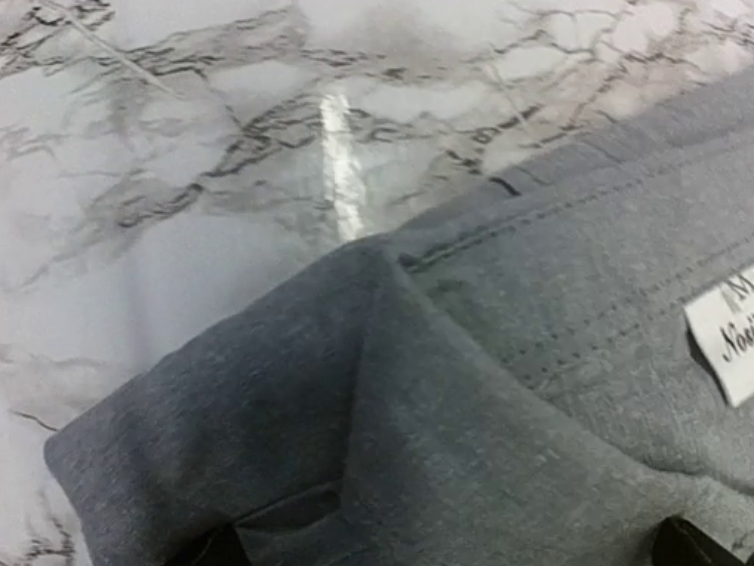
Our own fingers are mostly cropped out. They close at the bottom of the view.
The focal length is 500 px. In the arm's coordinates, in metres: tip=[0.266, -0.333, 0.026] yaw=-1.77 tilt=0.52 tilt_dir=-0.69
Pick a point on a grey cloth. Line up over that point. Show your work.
Grey cloth: at (446, 434)
Where the gripper would land: (449, 560)
Gap right in the image ≈ -0.005 m
Gap up in the image ≈ 0.032 m
Image right, in the arm's axes = (cos(yaw), sin(yaw)) = (cos(-1.77), sin(-1.77)) = (-0.198, -0.980)
Image up, in the arm's axes = (-sin(yaw), cos(yaw)) = (0.980, -0.198)
Move = gap right × image right + gap up × image up = -0.005 × (-0.198, -0.980) + 0.032 × (0.980, -0.198) = (0.032, -0.001) m
Target = tip + move = (0.266, -0.333) + (0.032, -0.001) = (0.298, -0.334) m
Length of the move = √(0.032² + (-0.001)²) = 0.032 m
Lined up before the move (within 0.02 m)? 0.032 ≥ 0.02, so no
